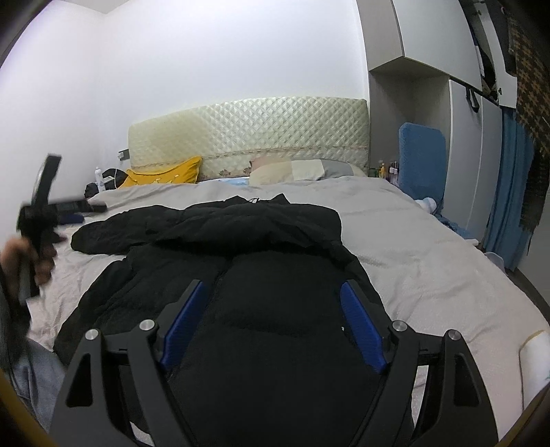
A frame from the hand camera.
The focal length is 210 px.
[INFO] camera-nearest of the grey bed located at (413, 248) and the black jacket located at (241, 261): the black jacket
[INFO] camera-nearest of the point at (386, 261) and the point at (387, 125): the point at (386, 261)
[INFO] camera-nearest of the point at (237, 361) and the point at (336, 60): the point at (237, 361)
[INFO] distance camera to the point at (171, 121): 1209 mm
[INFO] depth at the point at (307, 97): 1138 mm
